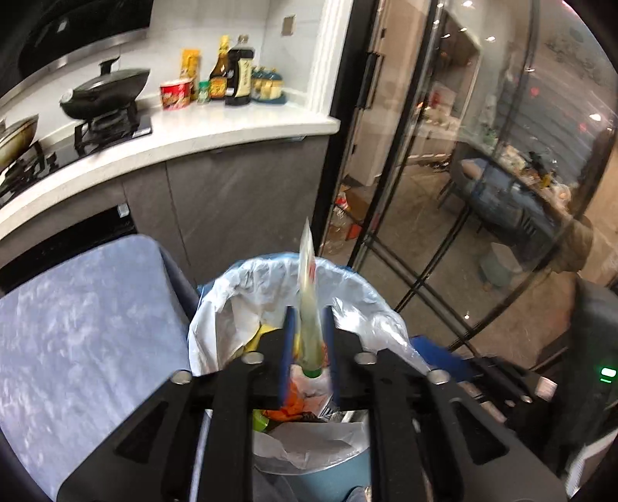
Give the pixel coordinates of the white counter. Don't guess: give absent if it isn't shown.
<216, 131>
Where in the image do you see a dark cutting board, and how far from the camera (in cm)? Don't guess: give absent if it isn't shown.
absent
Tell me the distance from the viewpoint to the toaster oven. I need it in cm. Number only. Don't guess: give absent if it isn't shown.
absent
Can you tell me whether the point at <219, 269> or the point at <241, 69> is closer to the camera?
point at <241, 69>
What's the spatial distance between the white plastic liner at <240, 293> and the point at <224, 344>? I need it in cm. Number only. Don't guess: give absent if it isn't shown.
9.2
